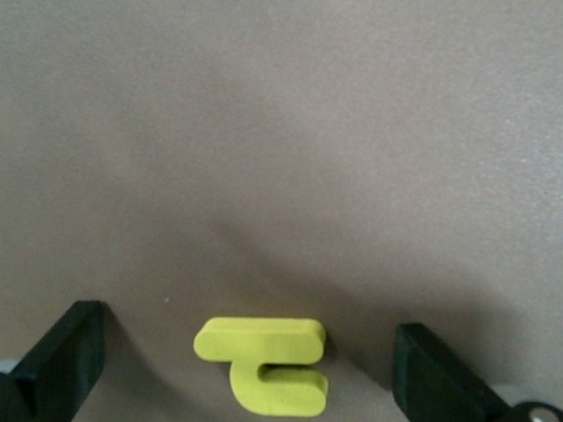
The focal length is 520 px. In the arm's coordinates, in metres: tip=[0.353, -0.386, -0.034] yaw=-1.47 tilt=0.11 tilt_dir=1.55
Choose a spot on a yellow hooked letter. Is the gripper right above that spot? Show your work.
Yellow hooked letter: at (264, 365)
Going straight down, the gripper lands at: (255, 331)
Gap right in the picture: about 0.007 m
Gap up in the picture: about 0.004 m
Picture right, in the arm's axes = (cos(yaw), sin(yaw)) = (cos(-1.47), sin(-1.47)) = (0.101, -0.995)
Picture up, in the arm's axes = (-sin(yaw), cos(yaw)) = (0.995, 0.101)
Move = gap right * picture right + gap up * picture up = 0.007 * (0.101, -0.995) + 0.004 * (0.995, 0.101) = (0.005, -0.007) m
Target = tip + move = (0.353, -0.386) + (0.005, -0.007) = (0.358, -0.393) m
Distance to move = sqrt(0.005^2 + (-0.007)^2) = 0.009 m
Lined up (within 0.02 m)? 0.009 < 0.02, so yes
